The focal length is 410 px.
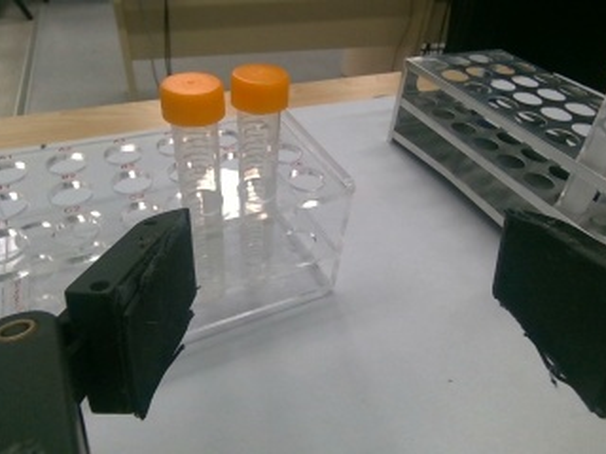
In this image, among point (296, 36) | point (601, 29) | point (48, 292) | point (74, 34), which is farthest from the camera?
point (74, 34)

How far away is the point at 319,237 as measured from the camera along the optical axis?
0.651 ft

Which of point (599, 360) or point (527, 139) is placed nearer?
point (599, 360)

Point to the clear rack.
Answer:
(25, 227)

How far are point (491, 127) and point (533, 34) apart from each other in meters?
1.14

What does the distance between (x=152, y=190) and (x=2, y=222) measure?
0.179ft

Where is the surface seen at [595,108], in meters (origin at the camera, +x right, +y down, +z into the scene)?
(0.193, -0.078, 0.269)

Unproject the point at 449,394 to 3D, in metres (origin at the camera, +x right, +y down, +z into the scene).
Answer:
(0.068, 0.078, 0.190)

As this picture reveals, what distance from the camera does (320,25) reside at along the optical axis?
1530 mm

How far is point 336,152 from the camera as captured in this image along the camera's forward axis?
34.5 centimetres

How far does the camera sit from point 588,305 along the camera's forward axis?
72 millimetres

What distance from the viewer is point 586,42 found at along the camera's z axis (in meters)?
1.05

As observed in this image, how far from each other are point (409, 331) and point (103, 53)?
2.59m

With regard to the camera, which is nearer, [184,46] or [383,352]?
[383,352]

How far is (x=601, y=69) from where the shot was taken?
1.03 metres

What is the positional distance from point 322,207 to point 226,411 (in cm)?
9.8

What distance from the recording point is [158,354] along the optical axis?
0.08m

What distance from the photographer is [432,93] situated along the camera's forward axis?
33.3 centimetres
